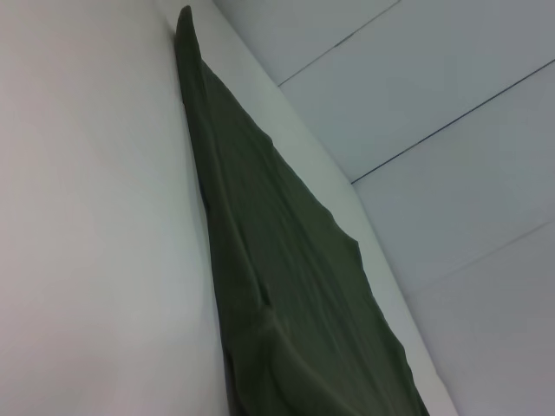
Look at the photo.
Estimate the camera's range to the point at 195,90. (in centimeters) 59.2 cm.
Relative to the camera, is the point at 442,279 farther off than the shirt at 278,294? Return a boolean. True
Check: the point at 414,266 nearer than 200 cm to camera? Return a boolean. True
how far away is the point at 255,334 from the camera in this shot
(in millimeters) 367 mm.
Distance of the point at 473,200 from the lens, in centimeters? 122.6 cm.
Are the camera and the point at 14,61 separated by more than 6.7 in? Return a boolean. True
